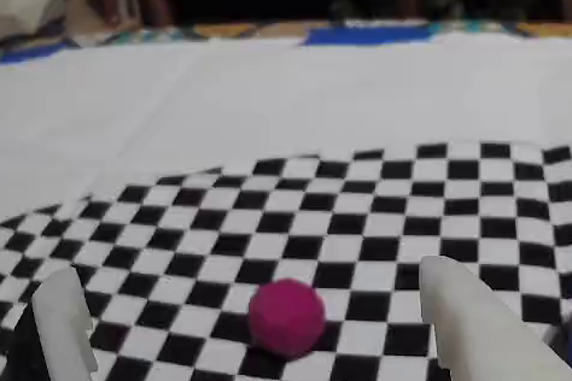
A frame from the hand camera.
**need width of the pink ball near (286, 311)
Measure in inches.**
about 1.2 inches

